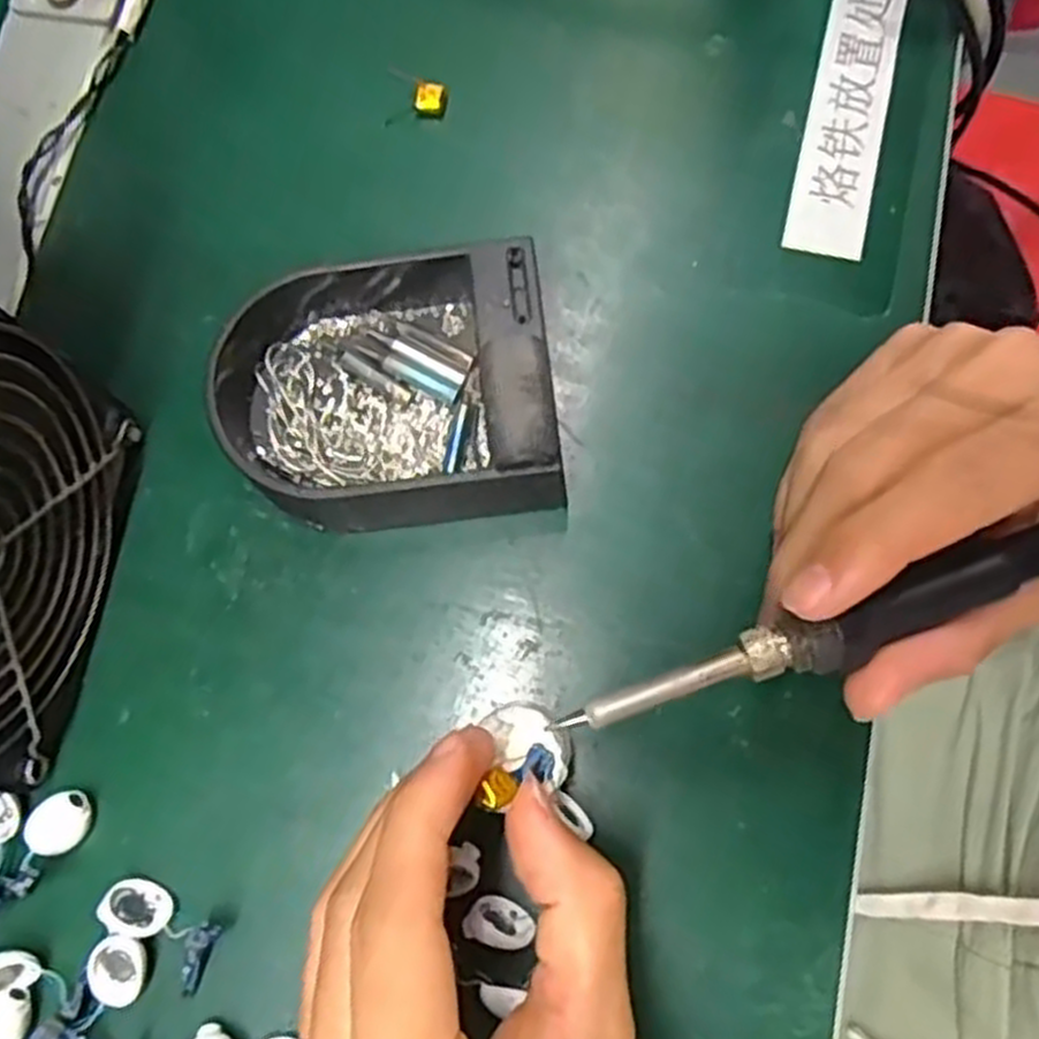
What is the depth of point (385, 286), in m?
0.259
